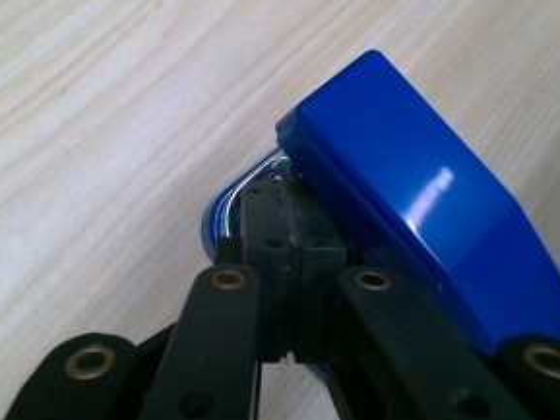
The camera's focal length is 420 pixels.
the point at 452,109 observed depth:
158 mm.
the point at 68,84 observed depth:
132 mm.
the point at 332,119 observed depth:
91 mm.
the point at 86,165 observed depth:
125 mm.
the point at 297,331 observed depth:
84 mm.
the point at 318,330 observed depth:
84 mm.
